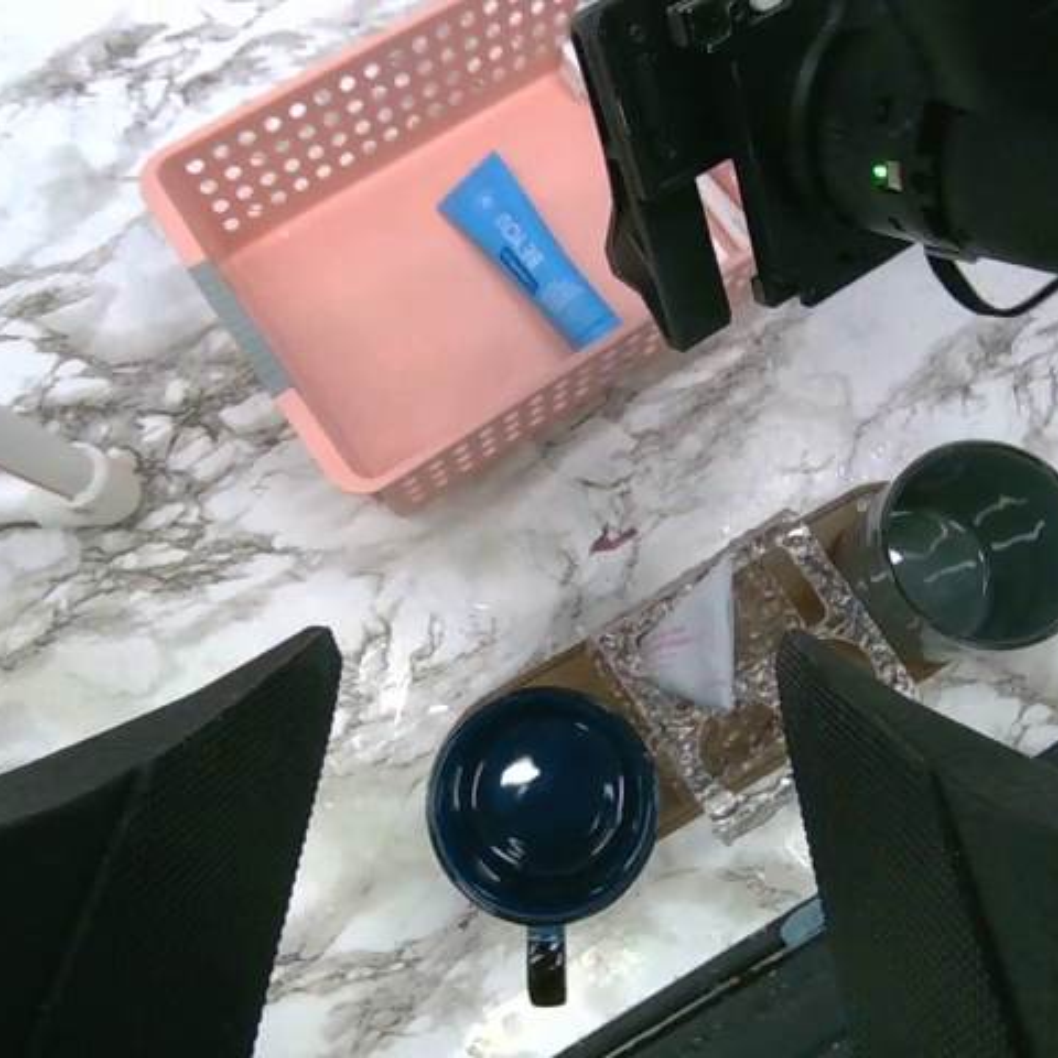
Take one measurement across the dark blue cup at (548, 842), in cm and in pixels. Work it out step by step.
Real size ≈ 8.7 cm
Opposite edges: (430, 772), (627, 889)
Size in the image = √((627 − 430)² + (889 − 772)²) = 229 px
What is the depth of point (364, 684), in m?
0.447
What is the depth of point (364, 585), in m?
0.459
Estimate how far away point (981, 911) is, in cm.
7.2
